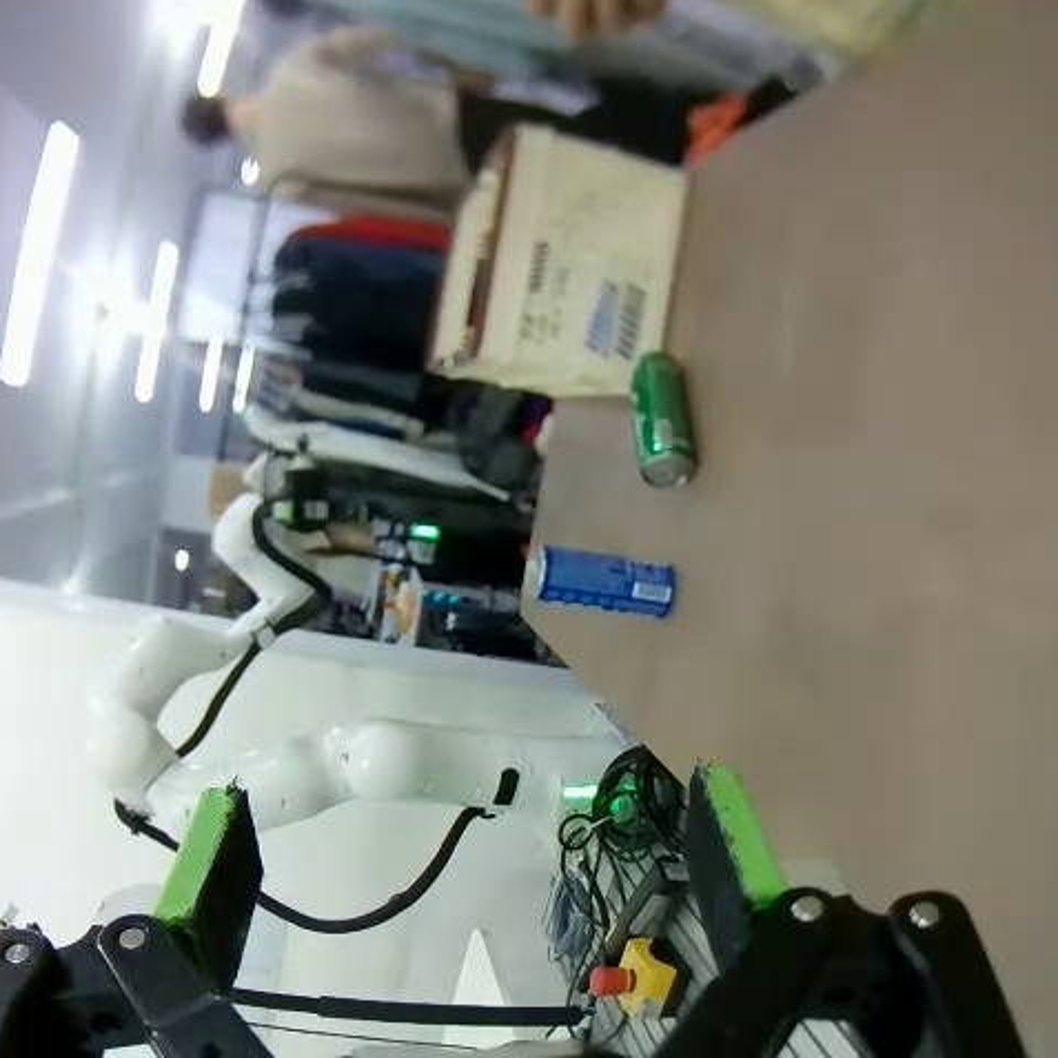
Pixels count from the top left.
the green can located at (666,442) width estimate (m): 0.052
the blue can located at (562,575) observed depth (m): 0.689
the green can located at (666,442) observed depth (m): 0.687
